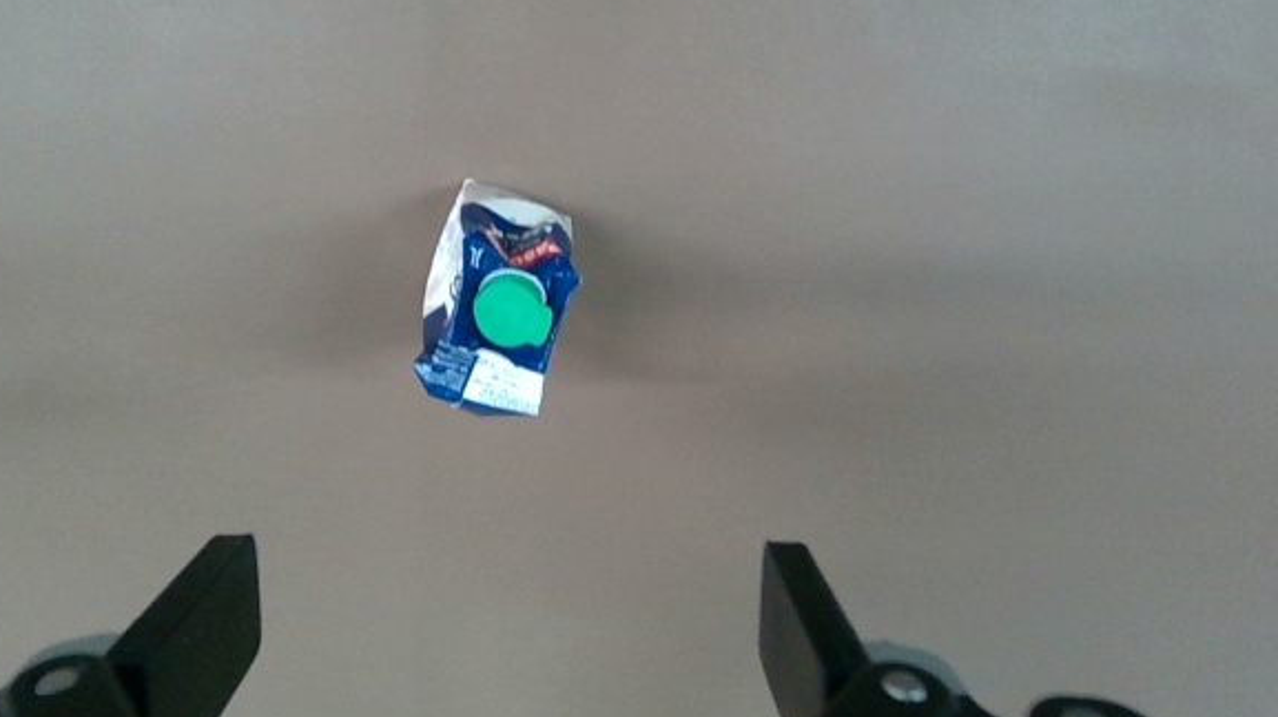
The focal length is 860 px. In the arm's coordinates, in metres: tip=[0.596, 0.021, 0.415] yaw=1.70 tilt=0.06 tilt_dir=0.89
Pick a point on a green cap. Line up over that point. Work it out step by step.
Green cap: at (512, 313)
Spot straight below the gripper: (526, 309)
Offset right in the picture ≈ -0.006 m
Offset up in the picture ≈ -0.002 m
Picture right, in the arm's axes = (cos(yaw), sin(yaw)) = (cos(1.70), sin(1.70)) = (-0.129, 0.992)
Picture up, in the arm's axes = (-sin(yaw), cos(yaw)) = (-0.992, -0.129)
Move = offset right · picture right + offset up · picture up = -0.006 · (-0.129, 0.992) + (-0.002) · (-0.992, -0.129) = (0.003, -0.006) m
New position = tip + move = (0.596, 0.021) + (0.003, -0.006) = (0.599, 0.015) m
Length of the move = √(0.003² + (-0.006)²) = 0.007 m
Already lined up (within 0.02 m)? 0.007 < 0.02, so yes
